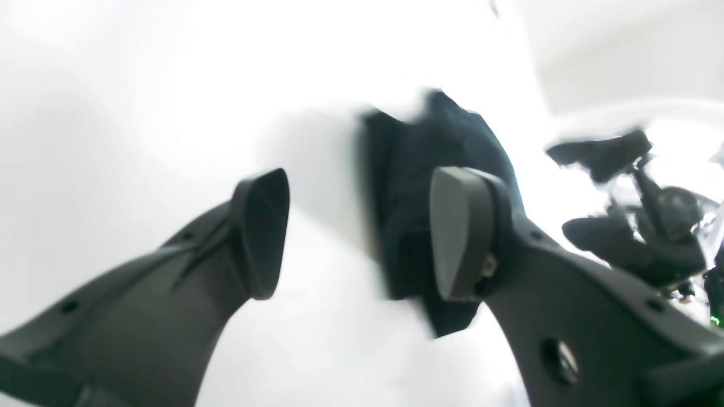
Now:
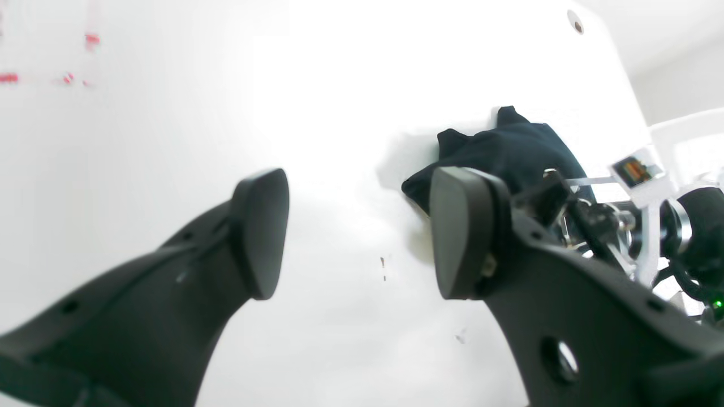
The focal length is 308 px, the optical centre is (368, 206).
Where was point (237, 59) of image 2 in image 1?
out of view
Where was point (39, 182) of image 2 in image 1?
out of view
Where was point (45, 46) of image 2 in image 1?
out of view
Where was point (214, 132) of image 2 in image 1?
[20, 97]
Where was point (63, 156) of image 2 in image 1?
out of view
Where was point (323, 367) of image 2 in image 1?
out of view
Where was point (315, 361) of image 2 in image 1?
out of view
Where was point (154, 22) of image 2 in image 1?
out of view
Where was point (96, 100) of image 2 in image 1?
out of view
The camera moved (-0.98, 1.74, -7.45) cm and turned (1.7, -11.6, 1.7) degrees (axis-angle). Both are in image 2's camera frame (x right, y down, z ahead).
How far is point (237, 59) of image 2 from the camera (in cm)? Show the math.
Same point in image 1: out of view, so can't triangulate
Depth ≈ 27.5 cm
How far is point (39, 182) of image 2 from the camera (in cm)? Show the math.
Same point in image 1: out of view, so can't triangulate
Depth ≈ 19.1 cm
